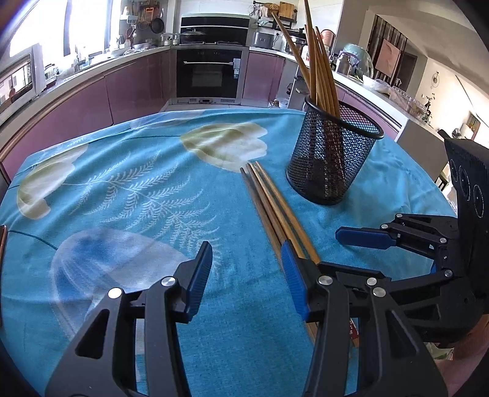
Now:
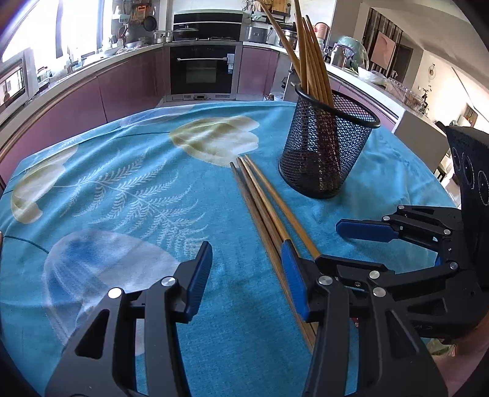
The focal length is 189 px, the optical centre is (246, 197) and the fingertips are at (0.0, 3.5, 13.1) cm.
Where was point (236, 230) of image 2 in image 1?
[246, 233]
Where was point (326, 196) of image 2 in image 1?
[331, 203]
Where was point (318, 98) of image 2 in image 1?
[326, 109]
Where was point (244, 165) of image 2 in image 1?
[253, 171]
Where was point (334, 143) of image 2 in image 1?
[340, 152]
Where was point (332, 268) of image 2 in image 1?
[332, 272]
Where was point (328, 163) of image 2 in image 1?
[334, 171]
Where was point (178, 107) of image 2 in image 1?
[188, 111]
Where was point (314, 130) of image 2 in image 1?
[321, 139]
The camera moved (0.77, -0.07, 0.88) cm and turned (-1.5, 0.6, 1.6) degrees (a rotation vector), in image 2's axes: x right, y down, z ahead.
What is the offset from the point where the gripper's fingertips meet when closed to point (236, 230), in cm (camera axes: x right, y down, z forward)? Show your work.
Match in image 1: (246, 233)
Lens distortion: small
Without the rotation = (246, 233) rotated by (1.5, -0.6, -1.6) degrees = (245, 228)
Parallax in x = 245 − 236 = 9 px, too small to triangulate
Depth by eye ≈ 15.5 cm
Right of the camera = (x − centre x) × depth / focal length = (236 − 246) × 15.5 / 189 = -0.8 cm
Down from the camera = (y − centre y) × depth / focal length = (230 − 197) × 15.5 / 189 = 2.7 cm
From the fingertips = (right, down, depth) − fingertips = (-0.8, 2.7, 15.5) − (0.0, 3.5, 13.1) = (-0.8, -0.8, 2.4) cm
Would closing now pinch that exact spot? no
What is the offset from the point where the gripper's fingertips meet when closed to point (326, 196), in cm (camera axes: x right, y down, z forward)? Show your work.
Match in image 1: (331, 203)
Lens distortion: small
Without the rotation = (331, 203) rotated by (1.5, -0.6, -1.6) degrees = (329, 196)
Parallax in x = 329 − 326 = 3 px, too small to triangulate
Depth by eye ≈ 19.2 cm
Right of the camera ≈ 8.7 cm
Down from the camera ≈ -0.1 cm
From the fingertips = (right, down, depth) − fingertips = (8.7, -0.1, 19.2) − (0.0, 3.5, 13.1) = (8.7, -3.6, 6.1) cm
Would closing now pinch that exact spot? no
